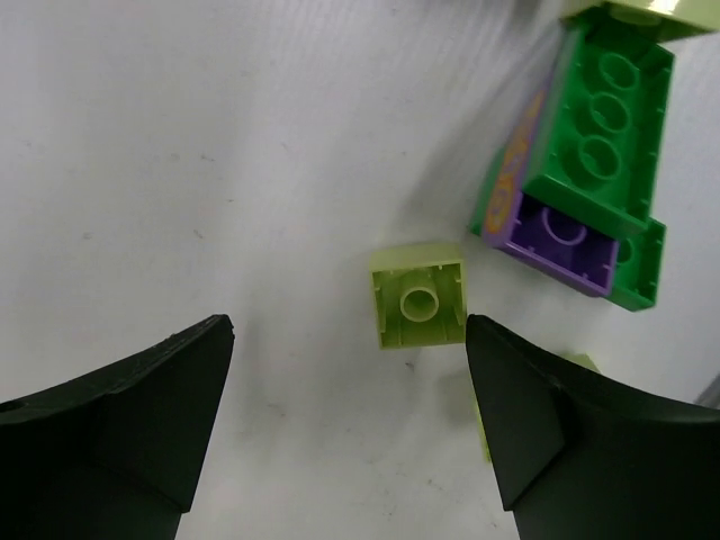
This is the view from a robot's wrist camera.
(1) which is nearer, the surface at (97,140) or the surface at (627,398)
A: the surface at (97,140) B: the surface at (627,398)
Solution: B
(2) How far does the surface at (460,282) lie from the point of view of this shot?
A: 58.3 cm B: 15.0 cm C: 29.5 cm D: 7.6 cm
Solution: B
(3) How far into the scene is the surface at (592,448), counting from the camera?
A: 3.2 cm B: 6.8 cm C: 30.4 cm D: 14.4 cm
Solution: B
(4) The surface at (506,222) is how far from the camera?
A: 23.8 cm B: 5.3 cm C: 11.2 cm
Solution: C
